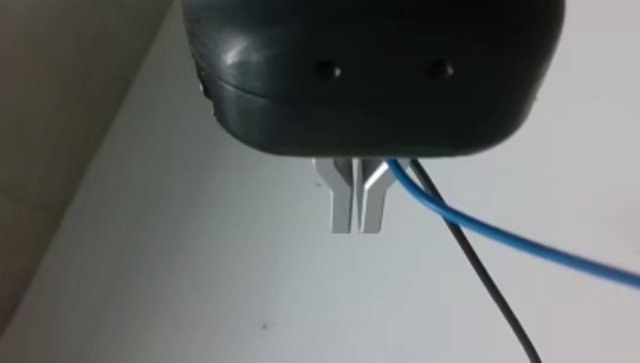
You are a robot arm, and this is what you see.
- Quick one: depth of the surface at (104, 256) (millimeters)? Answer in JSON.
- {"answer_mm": 1295}
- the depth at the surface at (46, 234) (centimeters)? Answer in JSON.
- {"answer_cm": 173.1}
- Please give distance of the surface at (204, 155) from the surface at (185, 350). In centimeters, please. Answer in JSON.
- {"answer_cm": 47.4}
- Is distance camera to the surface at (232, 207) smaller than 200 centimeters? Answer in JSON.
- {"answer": true}
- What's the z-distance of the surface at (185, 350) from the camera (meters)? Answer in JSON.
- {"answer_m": 0.970}
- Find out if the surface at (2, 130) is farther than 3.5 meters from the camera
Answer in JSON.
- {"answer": false}
